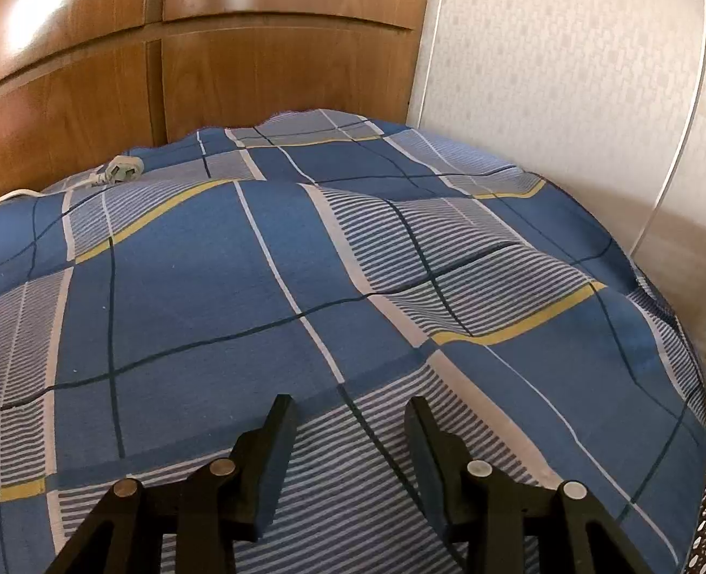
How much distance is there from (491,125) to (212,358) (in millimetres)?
435

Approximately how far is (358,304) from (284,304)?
36 millimetres

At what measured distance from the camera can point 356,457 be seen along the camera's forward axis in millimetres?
105

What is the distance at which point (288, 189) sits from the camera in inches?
7.34

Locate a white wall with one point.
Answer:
(601, 74)

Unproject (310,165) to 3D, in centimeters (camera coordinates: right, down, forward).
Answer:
(-3.9, -11.3, 29.2)

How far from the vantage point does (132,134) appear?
31.1 cm

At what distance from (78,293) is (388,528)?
197 mm

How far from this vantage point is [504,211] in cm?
27.8

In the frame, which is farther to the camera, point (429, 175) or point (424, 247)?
point (429, 175)

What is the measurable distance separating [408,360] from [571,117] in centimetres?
35.2

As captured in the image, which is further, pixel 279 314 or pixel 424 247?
pixel 424 247

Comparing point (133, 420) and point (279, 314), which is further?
point (279, 314)

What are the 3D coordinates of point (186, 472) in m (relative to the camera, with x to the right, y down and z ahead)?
(-0.058, 0.062, 0.091)

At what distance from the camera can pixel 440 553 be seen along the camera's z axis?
0.077m

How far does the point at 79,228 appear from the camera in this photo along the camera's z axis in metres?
0.173

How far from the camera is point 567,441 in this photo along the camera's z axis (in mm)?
94

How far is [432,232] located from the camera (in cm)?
17.7
